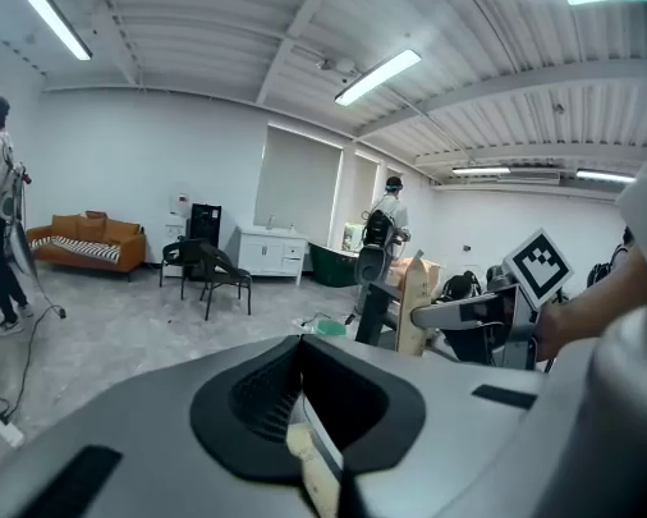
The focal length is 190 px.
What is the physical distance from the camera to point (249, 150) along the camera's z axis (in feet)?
8.371

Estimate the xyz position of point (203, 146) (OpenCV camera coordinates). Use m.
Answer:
(-1.690, -1.621, 2.166)

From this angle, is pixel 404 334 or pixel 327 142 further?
pixel 327 142

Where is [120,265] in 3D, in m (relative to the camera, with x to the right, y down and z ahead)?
(-2.306, 0.131, 1.513)

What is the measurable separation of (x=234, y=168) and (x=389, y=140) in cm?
302.6

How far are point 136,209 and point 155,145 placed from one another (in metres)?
0.957

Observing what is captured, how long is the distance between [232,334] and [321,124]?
10.864 feet

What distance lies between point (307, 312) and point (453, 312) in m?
2.137

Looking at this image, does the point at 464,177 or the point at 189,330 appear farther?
the point at 464,177

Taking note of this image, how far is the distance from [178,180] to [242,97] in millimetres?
1549

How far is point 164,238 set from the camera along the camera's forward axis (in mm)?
2195

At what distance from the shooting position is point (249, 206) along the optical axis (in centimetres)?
278.4

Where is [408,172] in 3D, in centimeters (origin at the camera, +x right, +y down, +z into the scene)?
(214.2, -208.9, 436.1)

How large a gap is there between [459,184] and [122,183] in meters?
6.656

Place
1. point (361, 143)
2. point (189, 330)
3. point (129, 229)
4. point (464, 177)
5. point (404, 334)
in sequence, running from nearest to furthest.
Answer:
point (404, 334) < point (189, 330) < point (129, 229) < point (361, 143) < point (464, 177)

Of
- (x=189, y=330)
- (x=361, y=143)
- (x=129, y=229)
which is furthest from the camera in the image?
(x=361, y=143)

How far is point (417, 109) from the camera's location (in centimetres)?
196.1

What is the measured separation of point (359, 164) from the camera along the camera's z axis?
12.193 ft

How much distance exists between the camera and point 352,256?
3.291 meters

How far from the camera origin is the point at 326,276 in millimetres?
3193

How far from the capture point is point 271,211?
304.6 cm

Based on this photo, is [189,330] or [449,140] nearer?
[189,330]

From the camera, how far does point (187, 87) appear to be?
164.7cm
